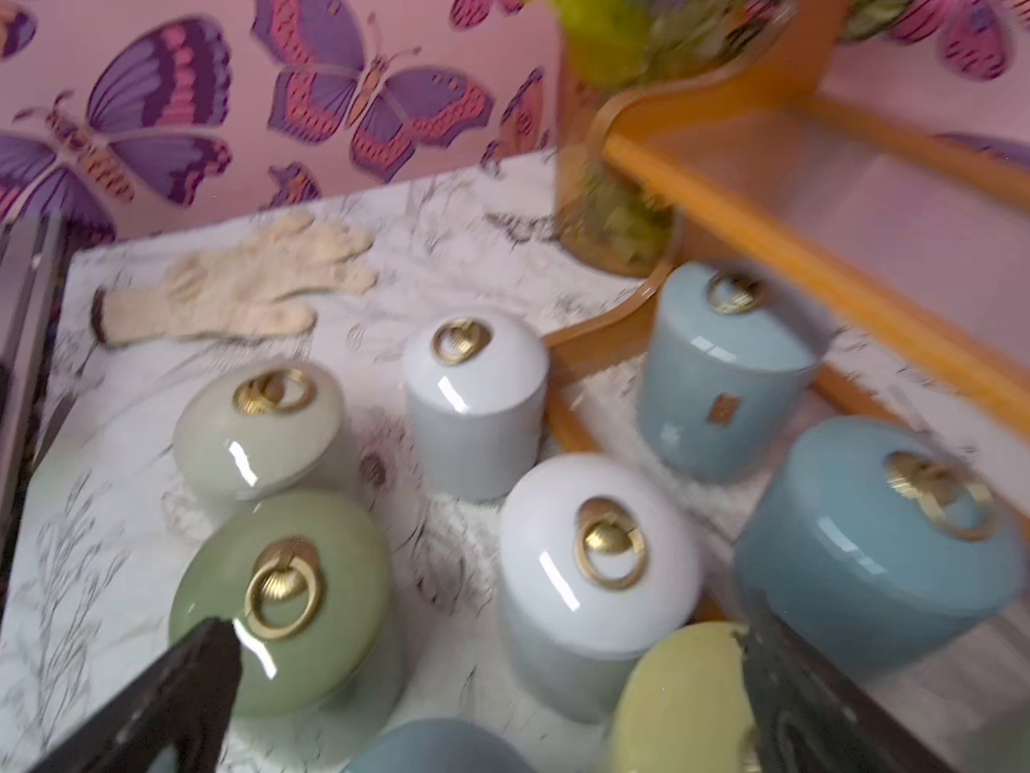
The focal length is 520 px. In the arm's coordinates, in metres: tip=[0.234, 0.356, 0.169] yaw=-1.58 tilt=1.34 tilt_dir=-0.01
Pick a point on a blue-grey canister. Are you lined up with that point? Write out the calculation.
Blue-grey canister: pixel (424, 771)
Spot straight below the gripper: (488, 771)
Offset right in the image ≈ -0.017 m
Offset up in the image ≈ 0.000 m
Image right, in the arm's axes = (cos(yaw), sin(yaw)) = (cos(-1.58), sin(-1.58)) = (-0.009, -1.000)
Image up, in the arm's axes = (-sin(yaw), cos(yaw)) = (1.000, -0.009)
Move = offset right × image right + offset up × image up = -0.017 × (-0.009, -1.000) + 0.000 × (1.000, -0.009) = (0.000, 0.017) m
Target = tip + move = (0.234, 0.356) + (0.000, 0.017) = (0.234, 0.373) m
Distance to move = √(0.000² + 0.017²) = 0.017 m
Lined up (within 0.02 m)? 0.017 < 0.02, so yes
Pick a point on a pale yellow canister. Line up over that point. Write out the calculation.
Pale yellow canister: pixel (665, 725)
Spot straight below the gripper: (488, 771)
Offset right in the image ≈ 0.049 m
Offset up in the image ≈ 0.009 m
Image right, in the arm's axes = (cos(yaw), sin(yaw)) = (cos(-1.58), sin(-1.58)) = (-0.009, -1.000)
Image up, in the arm's axes = (-sin(yaw), cos(yaw)) = (1.000, -0.009)
Move = offset right × image right + offset up × image up = 0.049 × (-0.009, -1.000) + 0.009 × (1.000, -0.009) = (0.009, -0.049) m
Target = tip + move = (0.234, 0.356) + (0.009, -0.049) = (0.243, 0.307) m
Distance to move = √(0.009² + (-0.049)²) = 0.050 m
Lined up before the move (within 0.02 m)? 0.050 ≥ 0.02, so no
